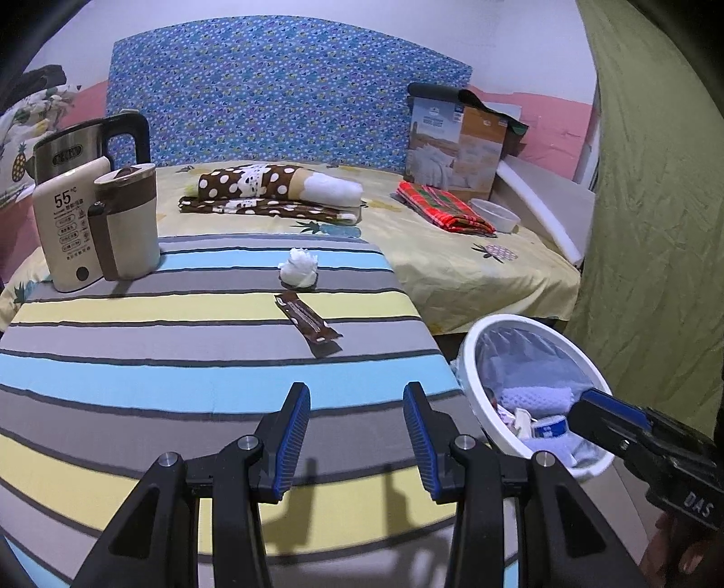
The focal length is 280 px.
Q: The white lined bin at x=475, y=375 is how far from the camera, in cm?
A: 24.3 centimetres
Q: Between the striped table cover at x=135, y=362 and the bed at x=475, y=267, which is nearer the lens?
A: the striped table cover
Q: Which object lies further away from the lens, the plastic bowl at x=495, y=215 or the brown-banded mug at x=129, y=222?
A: the plastic bowl
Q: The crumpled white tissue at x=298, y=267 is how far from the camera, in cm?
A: 29.1 centimetres
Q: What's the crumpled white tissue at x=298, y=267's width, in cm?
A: 4.2 centimetres
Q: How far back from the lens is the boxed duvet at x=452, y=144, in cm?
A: 97.4 centimetres
